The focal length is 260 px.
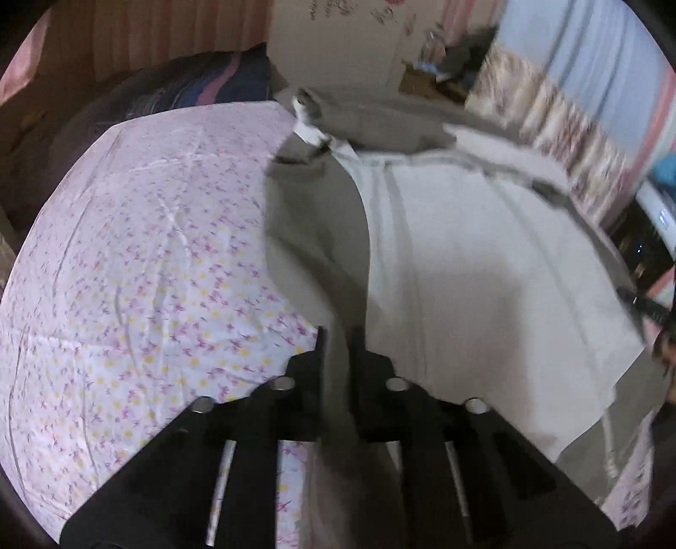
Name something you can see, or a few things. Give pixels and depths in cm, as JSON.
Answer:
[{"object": "pink floral sheet", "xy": [148, 275], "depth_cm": 13.7}, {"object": "cluttered wooden desk", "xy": [435, 72], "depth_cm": 125.8}, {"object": "striped dark cover", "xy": [190, 89], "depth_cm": 87.2}]

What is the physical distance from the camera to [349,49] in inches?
67.59

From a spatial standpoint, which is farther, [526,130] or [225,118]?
[526,130]

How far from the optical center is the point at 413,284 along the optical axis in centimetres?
15.9

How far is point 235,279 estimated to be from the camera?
0.152m

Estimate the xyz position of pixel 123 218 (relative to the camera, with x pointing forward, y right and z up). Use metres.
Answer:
(0.158, -0.177, 0.043)

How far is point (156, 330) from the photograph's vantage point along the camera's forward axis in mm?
119

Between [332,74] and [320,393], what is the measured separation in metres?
2.612

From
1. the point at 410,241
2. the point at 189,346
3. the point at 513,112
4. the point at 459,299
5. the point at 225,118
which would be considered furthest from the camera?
the point at 513,112

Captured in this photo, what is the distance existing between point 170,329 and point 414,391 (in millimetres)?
128

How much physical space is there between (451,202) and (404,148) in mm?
79

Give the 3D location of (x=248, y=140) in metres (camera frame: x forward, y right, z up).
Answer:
(0.254, -0.099, 0.146)

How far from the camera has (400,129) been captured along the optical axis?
0.807 ft

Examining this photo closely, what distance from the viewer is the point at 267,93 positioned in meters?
0.966

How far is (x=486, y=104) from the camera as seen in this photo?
17.83 inches

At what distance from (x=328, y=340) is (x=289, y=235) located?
70 millimetres

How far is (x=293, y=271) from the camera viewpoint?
13.9cm
